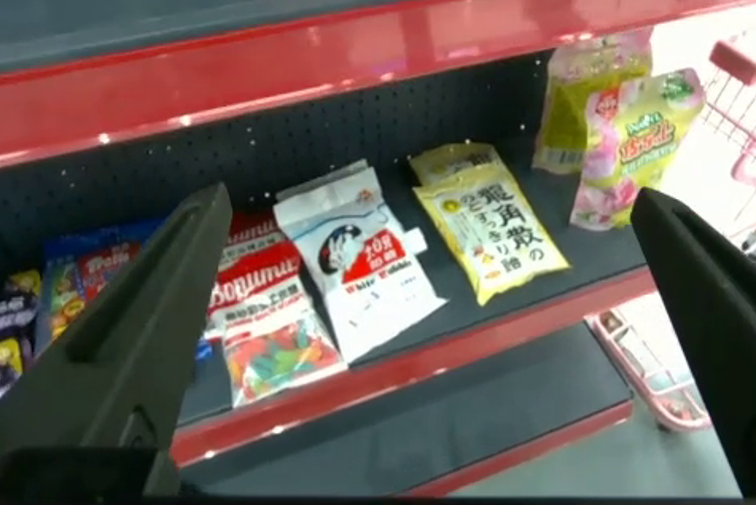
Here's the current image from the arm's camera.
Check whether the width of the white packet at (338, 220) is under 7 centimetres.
No
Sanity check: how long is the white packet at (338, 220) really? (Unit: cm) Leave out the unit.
21.1
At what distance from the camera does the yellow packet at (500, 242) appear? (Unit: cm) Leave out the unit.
66.5
